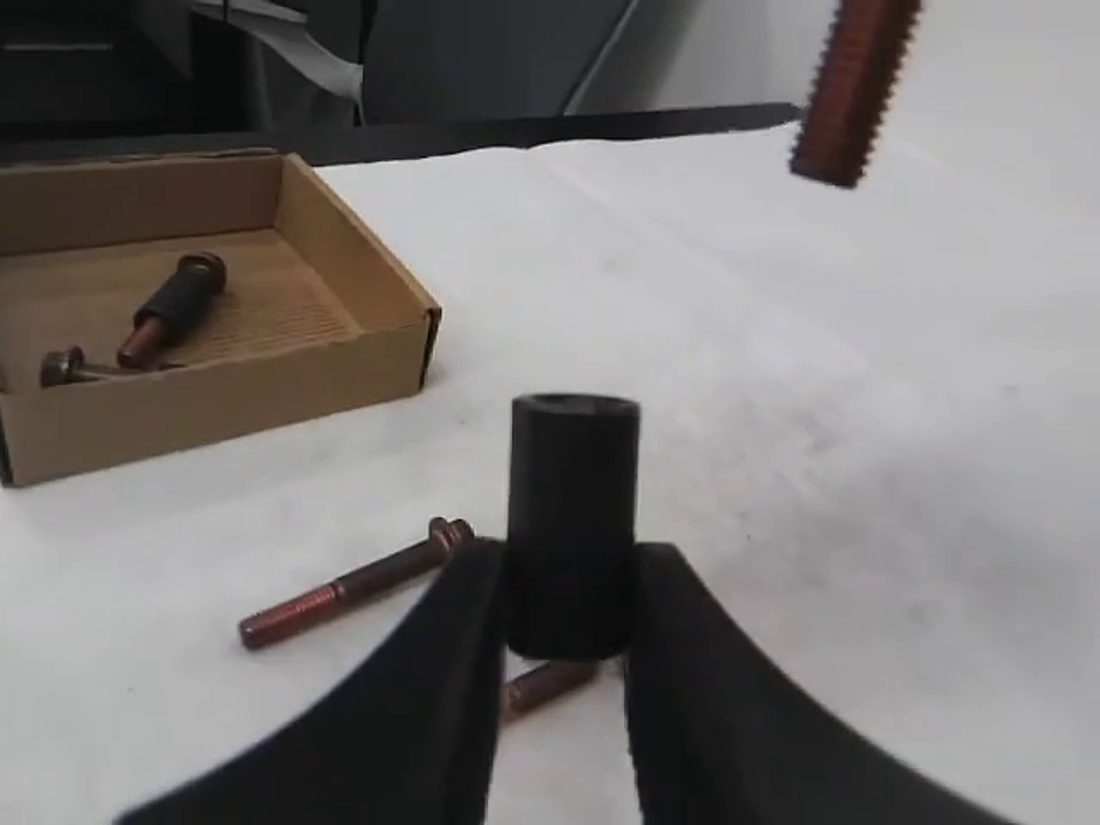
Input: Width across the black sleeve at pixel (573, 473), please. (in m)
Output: 0.017 meters
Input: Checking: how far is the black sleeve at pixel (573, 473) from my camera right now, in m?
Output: 0.111 meters
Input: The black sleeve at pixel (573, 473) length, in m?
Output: 0.035 meters
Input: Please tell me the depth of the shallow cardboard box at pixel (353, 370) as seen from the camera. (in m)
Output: 0.324 meters
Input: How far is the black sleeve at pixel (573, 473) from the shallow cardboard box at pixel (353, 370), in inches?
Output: 9.0 inches
